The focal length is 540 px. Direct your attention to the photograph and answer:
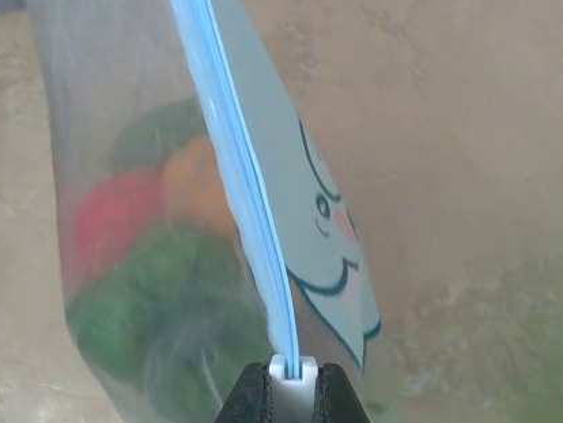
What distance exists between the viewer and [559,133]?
448mm

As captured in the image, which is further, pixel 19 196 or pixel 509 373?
pixel 19 196

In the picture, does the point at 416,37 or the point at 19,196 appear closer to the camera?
the point at 19,196

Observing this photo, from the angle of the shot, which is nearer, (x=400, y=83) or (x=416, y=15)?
(x=400, y=83)

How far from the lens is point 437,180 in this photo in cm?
42.7

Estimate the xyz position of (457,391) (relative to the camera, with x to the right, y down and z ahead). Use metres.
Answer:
(0.109, 0.111, 0.330)

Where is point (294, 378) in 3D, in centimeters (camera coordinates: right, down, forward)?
(0.2, 2.8, 8.9)

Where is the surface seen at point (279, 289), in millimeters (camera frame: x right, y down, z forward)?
(0, 14, 95)

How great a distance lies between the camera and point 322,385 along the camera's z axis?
8.3 centimetres

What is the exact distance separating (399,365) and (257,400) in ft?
0.933

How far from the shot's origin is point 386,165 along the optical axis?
1.443 feet

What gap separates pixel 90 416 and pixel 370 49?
0.404 m

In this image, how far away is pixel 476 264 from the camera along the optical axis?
1.250 ft

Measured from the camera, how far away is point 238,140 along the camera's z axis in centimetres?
9.6

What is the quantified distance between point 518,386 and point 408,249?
116 mm

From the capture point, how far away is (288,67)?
1.704 ft

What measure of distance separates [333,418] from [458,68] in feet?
1.600

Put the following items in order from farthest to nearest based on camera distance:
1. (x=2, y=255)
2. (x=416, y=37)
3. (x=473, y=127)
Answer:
1. (x=416, y=37)
2. (x=473, y=127)
3. (x=2, y=255)

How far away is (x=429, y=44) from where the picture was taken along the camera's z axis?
52.7cm

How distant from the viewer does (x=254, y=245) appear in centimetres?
9.6

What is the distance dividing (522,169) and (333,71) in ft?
0.637

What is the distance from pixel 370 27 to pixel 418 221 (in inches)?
9.53

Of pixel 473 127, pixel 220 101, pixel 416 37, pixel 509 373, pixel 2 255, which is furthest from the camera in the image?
pixel 416 37
